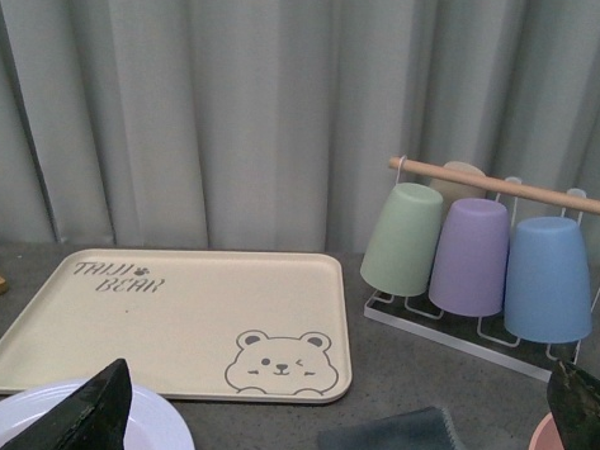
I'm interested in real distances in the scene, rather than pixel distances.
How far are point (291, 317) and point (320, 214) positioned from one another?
190 mm

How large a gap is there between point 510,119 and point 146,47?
49.4cm

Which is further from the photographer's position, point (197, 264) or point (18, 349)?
point (197, 264)

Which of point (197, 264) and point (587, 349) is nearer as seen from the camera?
point (587, 349)

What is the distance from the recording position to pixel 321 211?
745 millimetres

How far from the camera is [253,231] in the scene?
0.75m

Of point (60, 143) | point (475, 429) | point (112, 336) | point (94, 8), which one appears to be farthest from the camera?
point (60, 143)

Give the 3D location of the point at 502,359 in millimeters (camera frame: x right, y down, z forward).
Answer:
(220, 146, 541)

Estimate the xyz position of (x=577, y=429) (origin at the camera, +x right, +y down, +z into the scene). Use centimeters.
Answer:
(5.0, 3.7, 9.0)

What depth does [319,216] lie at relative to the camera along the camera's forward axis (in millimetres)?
745

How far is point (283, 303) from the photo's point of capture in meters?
0.64

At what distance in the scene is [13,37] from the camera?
0.62 meters

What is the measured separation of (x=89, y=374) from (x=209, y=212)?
307 millimetres

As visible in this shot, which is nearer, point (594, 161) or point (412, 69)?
point (412, 69)

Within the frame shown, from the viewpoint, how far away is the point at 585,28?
2.051 feet

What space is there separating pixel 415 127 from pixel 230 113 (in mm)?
251

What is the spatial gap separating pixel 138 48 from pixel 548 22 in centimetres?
50.8

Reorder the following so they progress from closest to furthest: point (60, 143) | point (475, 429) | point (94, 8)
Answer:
point (475, 429) < point (94, 8) < point (60, 143)

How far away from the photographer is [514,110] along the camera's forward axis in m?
0.71

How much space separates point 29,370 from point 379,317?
0.40m

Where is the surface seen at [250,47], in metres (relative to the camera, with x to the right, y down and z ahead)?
(-0.061, -0.217, 0.631)

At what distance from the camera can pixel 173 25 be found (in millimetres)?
620

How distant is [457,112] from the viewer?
69.0cm
